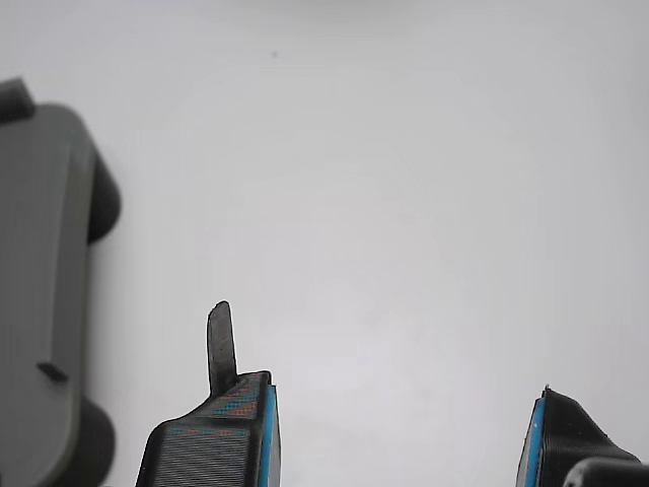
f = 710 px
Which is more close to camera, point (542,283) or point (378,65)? Point (542,283).
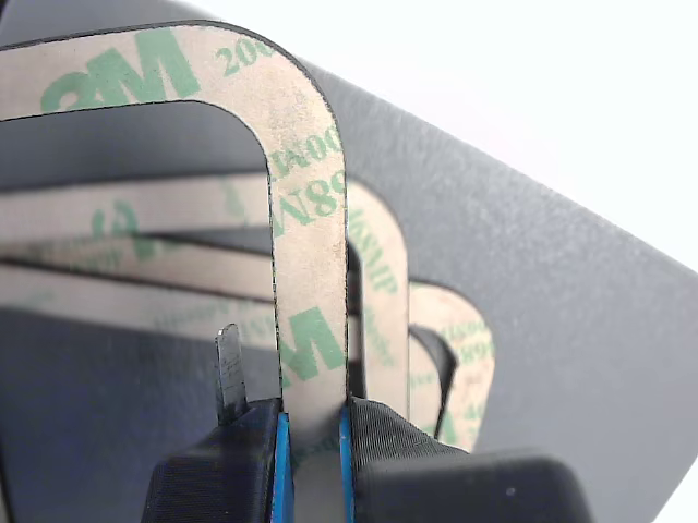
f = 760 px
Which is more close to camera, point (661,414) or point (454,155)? Point (454,155).
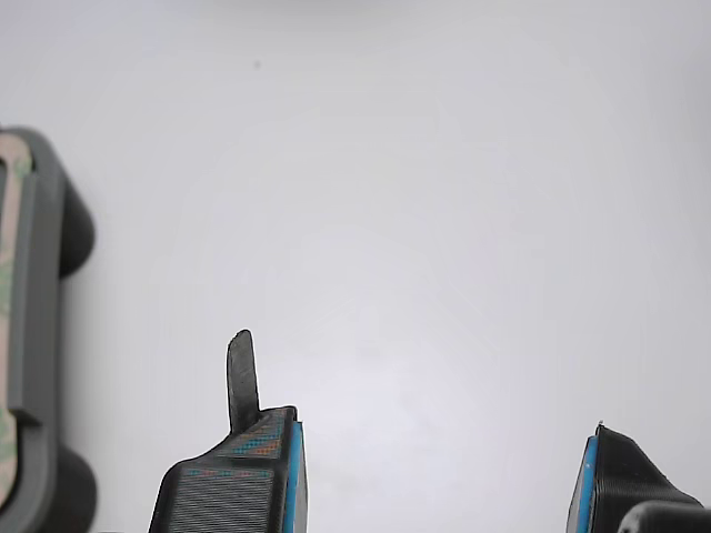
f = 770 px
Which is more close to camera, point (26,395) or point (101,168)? Point (26,395).
